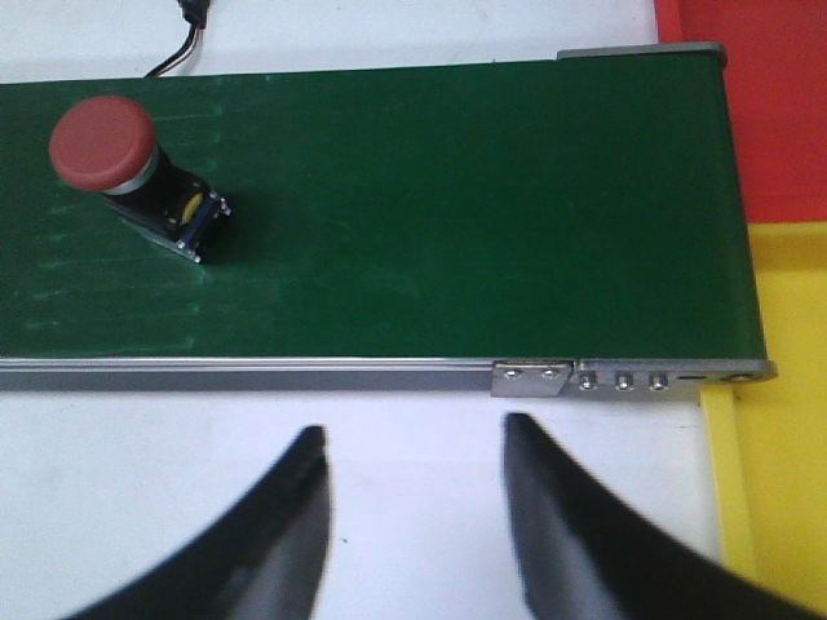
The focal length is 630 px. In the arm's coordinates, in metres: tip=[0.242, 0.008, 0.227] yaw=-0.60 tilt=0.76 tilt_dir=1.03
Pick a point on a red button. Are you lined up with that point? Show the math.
Red button: pixel (101, 142)
Where the gripper would land if lowered straight down: (453, 529)
Error right in the image ≈ -0.111 m
Error up in the image ≈ 0.119 m
Image right, in the arm's axes = (cos(yaw), sin(yaw)) = (cos(-0.60), sin(-0.60)) = (0.825, -0.565)
Image up, in the arm's axes = (-sin(yaw), cos(yaw)) = (0.565, 0.825)
Move = error right × image right + error up × image up = -0.111 × (0.825, -0.565) + 0.119 × (0.565, 0.825) = (-0.024, 0.161) m
Goal = tip + move = (0.242, 0.008) + (-0.024, 0.161) = (0.218, 0.169) m
Length of the move = √((-0.024)² + 0.161²) = 0.163 m
Lined up (within 0.02 m)? 0.163 ≥ 0.02, so no
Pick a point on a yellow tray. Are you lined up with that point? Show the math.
Yellow tray: pixel (765, 426)
Where the gripper would land if lowered straight down: (453, 529)
Error right in the image ≈ 0.153 m
Error up in the image ≈ 0.043 m
Image right, in the arm's axes = (cos(yaw), sin(yaw)) = (cos(-0.60), sin(-0.60)) = (0.825, -0.565)
Image up, in the arm's axes = (-sin(yaw), cos(yaw)) = (0.565, 0.825)
Move = error right × image right + error up × image up = 0.153 × (0.825, -0.565) + 0.043 × (0.565, 0.825) = (0.151, -0.051) m
Goal = tip + move = (0.242, 0.008) + (0.151, -0.051) = (0.393, -0.043) m
Length of the move = √(0.151² + (-0.051)²) = 0.159 m
Lined up (within 0.02 m)? 0.159 ≥ 0.02, so no
